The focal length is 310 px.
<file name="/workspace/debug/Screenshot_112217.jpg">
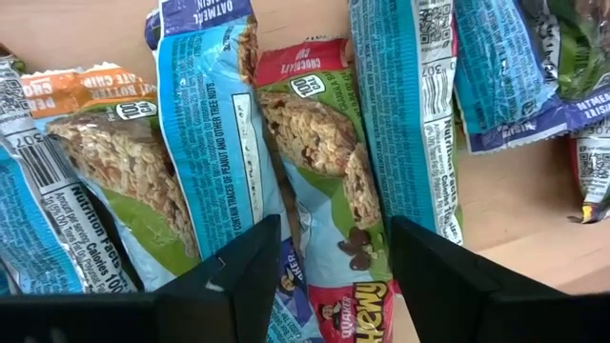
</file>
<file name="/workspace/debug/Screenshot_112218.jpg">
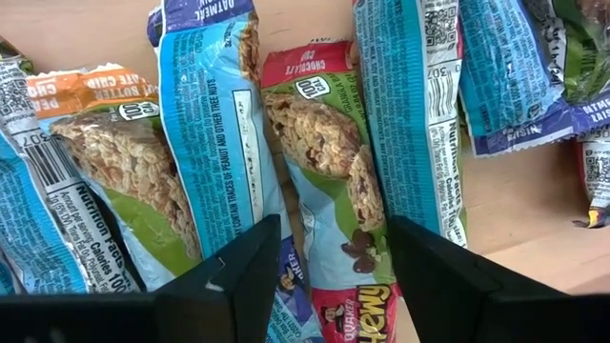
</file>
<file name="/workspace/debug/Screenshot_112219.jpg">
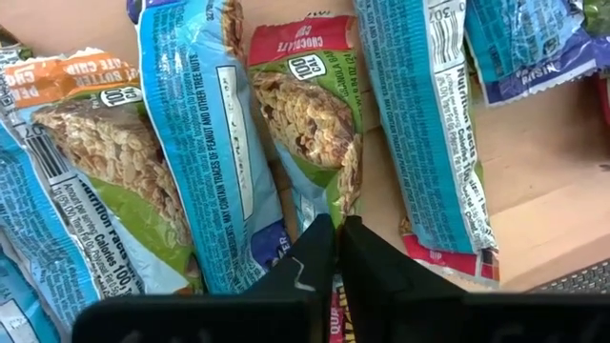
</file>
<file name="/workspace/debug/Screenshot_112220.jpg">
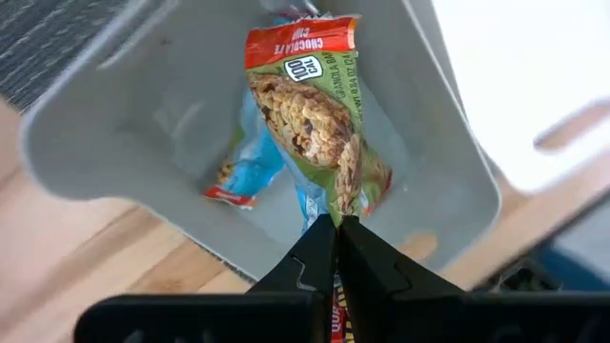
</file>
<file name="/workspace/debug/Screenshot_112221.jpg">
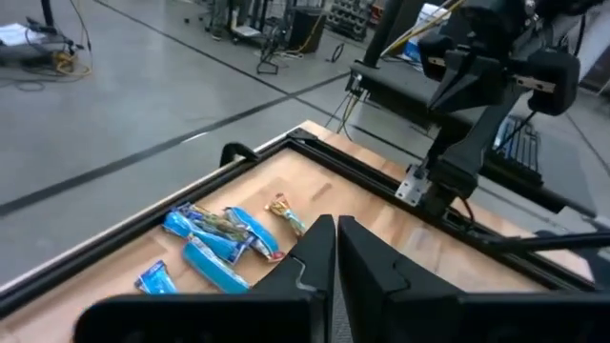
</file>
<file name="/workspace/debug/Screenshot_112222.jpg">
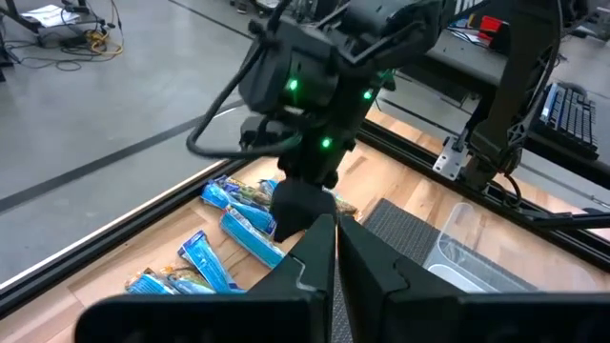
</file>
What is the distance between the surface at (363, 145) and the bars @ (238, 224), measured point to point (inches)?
Approx. 14.6 inches.
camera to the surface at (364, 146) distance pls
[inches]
Approx. 27.2 inches.
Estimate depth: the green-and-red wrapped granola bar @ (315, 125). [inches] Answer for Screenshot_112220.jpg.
Approx. 3.6 inches.
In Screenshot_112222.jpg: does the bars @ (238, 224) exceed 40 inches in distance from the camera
No.
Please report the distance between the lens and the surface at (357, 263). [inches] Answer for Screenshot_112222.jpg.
Approx. 3.0 inches.
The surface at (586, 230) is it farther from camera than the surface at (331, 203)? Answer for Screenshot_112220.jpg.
Yes.
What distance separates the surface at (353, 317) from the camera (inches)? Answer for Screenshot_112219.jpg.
Approx. 3.3 inches.
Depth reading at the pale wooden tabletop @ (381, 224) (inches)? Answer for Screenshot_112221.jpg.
Approx. 24.2 inches.
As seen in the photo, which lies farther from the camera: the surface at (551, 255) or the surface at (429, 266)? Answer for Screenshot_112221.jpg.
The surface at (551, 255).
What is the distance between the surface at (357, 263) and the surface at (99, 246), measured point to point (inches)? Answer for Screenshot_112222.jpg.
Approx. 15.9 inches.
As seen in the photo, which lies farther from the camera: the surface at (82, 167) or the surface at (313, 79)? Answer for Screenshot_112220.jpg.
The surface at (82, 167).
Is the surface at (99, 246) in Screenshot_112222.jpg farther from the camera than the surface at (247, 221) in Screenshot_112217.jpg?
Yes.
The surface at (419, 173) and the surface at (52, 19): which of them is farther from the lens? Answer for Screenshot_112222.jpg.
The surface at (52, 19).
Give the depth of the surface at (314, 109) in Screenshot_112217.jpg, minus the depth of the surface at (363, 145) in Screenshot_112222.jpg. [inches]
-23.5 inches.
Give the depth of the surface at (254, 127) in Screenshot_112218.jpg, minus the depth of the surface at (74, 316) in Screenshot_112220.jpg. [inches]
-5.1 inches.
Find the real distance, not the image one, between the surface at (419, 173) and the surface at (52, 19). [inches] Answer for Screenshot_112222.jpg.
Approx. 122.7 inches.
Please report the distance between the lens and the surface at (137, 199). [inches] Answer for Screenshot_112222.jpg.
Approx. 58.2 inches.
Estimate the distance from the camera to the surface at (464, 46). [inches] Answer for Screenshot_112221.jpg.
Approx. 14.7 inches.
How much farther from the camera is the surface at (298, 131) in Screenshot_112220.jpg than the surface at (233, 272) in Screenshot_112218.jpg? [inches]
1.1 inches.
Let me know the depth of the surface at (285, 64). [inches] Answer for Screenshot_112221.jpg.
Approx. 150.8 inches.
